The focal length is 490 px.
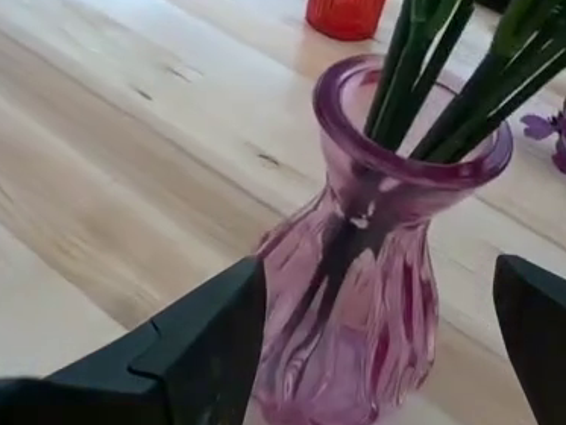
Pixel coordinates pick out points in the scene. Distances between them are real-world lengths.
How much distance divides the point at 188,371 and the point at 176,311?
0.014 m

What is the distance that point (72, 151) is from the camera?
0.226 metres

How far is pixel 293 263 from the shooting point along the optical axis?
0.126 m

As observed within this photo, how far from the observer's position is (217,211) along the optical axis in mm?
213

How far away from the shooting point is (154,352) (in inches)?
2.60

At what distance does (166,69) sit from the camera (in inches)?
10.94

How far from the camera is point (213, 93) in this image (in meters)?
0.269

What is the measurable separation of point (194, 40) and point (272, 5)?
0.079 meters

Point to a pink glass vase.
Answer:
(360, 292)

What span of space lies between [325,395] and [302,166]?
13.2 centimetres

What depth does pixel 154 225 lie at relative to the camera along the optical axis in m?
0.204

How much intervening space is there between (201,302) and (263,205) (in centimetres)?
13.9

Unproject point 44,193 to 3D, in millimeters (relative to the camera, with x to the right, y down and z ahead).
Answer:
(-95, -8, 209)

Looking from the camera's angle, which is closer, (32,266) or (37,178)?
(32,266)

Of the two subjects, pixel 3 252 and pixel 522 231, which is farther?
pixel 522 231

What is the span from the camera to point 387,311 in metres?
0.116

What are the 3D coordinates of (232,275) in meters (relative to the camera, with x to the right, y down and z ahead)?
(-0.009, 0.012, 0.094)

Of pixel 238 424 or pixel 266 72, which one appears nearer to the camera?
pixel 238 424
